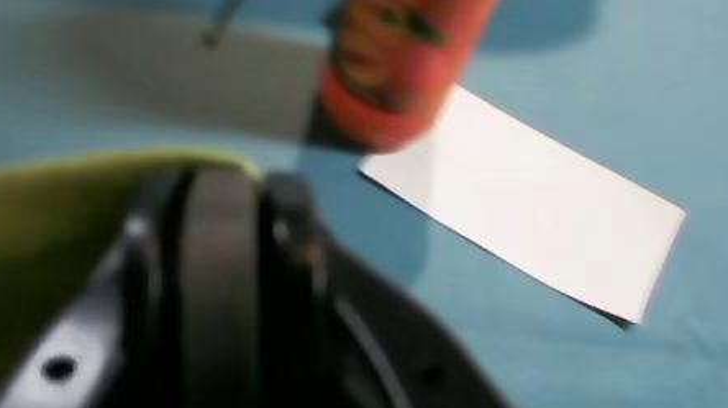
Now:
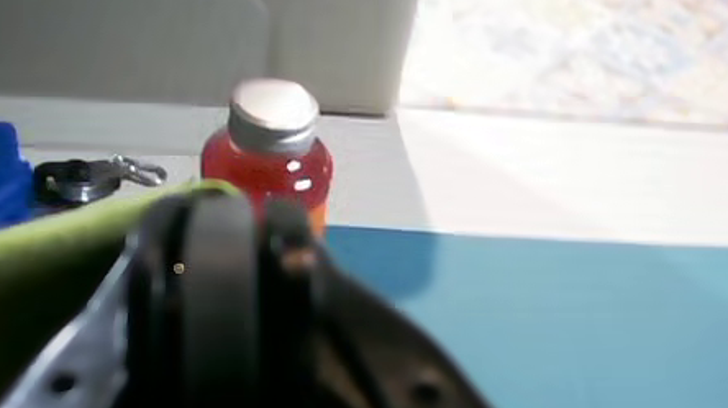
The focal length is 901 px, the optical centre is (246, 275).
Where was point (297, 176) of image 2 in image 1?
out of view
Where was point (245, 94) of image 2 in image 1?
out of view
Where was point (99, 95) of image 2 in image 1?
out of view
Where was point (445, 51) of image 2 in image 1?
out of view
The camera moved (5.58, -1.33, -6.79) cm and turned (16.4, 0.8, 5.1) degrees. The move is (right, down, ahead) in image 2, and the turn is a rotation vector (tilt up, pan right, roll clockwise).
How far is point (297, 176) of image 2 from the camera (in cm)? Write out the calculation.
Match in image 1: out of view, so can't triangulate
Estimated depth ≈ 39.5 cm
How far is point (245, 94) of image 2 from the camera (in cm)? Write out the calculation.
Match in image 1: out of view, so can't triangulate
Estimated depth ≈ 39.6 cm
